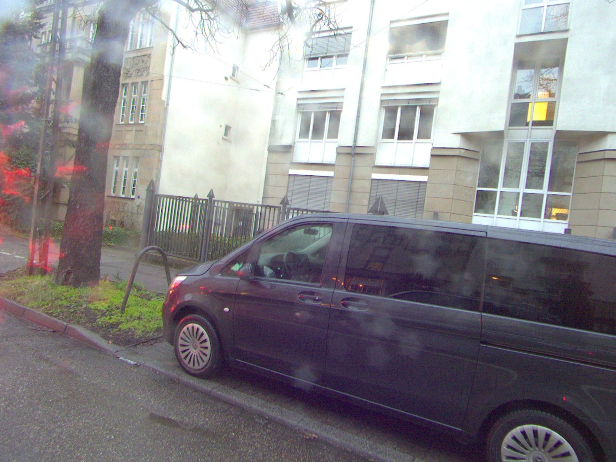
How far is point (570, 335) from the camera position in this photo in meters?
2.46

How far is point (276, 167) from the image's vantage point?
55.5ft

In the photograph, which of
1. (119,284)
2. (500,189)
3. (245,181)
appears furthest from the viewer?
(245,181)

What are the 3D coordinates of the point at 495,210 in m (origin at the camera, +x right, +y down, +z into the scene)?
(6.82, -0.71, 13.81)

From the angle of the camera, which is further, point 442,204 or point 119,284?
point 442,204

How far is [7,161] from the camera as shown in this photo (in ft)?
48.5

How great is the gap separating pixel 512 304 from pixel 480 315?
0.75 ft

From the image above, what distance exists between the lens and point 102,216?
6.82 m

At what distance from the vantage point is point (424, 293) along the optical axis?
9.63 feet

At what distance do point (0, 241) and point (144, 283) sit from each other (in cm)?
902

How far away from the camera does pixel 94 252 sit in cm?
664

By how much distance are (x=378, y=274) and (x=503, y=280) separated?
0.93 meters

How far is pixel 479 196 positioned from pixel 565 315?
12326 millimetres

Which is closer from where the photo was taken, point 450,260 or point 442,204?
point 450,260

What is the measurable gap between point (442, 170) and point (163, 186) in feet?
49.2

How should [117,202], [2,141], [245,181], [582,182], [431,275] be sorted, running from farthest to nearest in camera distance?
[245,181] > [117,202] > [2,141] > [582,182] > [431,275]

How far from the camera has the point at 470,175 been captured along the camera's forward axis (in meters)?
13.3

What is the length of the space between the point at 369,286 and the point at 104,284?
5.91m

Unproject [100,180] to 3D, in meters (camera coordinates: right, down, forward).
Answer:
(-3.56, -0.84, 6.74)

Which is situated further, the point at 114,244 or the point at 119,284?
the point at 114,244

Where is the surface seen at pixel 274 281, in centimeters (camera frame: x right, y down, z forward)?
(-31, 47, 367)

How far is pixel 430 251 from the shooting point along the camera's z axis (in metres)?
3.03

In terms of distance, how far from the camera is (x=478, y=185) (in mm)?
13420
